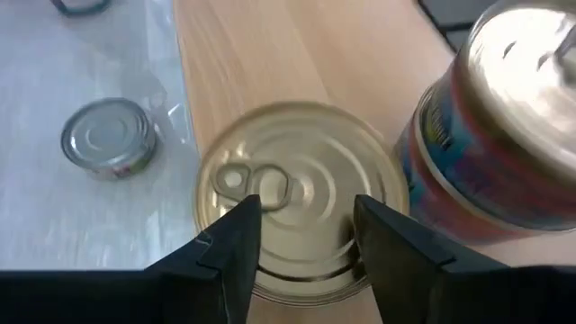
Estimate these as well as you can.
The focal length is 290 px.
The additional distance from the camera to the spot at pixel (150, 52), beyond the gold-lidded can seen at (297, 198), is 280 millimeters.
From the lens, the spot at pixel (311, 208) is about 123 millimeters away.
Out of the spot at pixel (526, 180) and the spot at pixel (37, 50), closest to the camera is the spot at pixel (526, 180).
The photo places the spot at pixel (353, 192) at a depth of 125 millimeters.
From where the picture was taken, the spot at pixel (262, 139) is about 132 millimeters away.
